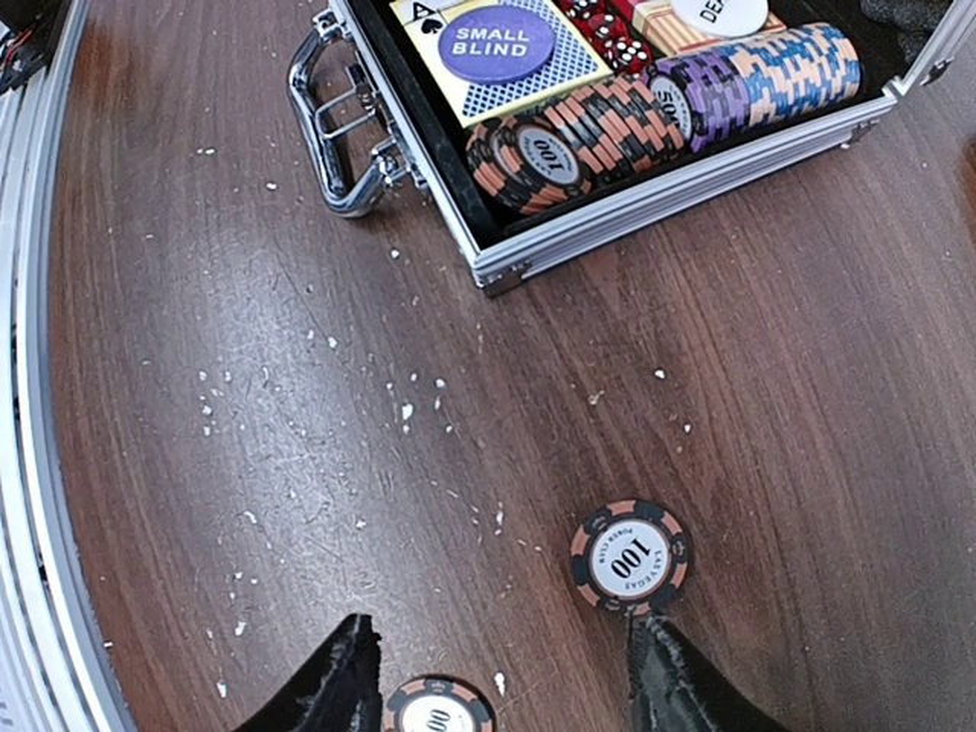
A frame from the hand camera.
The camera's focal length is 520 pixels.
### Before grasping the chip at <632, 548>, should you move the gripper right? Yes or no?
Yes

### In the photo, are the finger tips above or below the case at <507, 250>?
Below

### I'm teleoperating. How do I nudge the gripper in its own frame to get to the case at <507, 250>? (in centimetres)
0.2 right; 5.5 up; 9.5 forward

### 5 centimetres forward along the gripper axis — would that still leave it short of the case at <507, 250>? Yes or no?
Yes

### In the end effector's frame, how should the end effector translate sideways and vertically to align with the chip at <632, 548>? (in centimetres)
4.4 right; 3.4 down

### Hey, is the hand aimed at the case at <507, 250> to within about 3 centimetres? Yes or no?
No

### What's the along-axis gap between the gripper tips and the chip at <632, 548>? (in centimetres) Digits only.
6.0

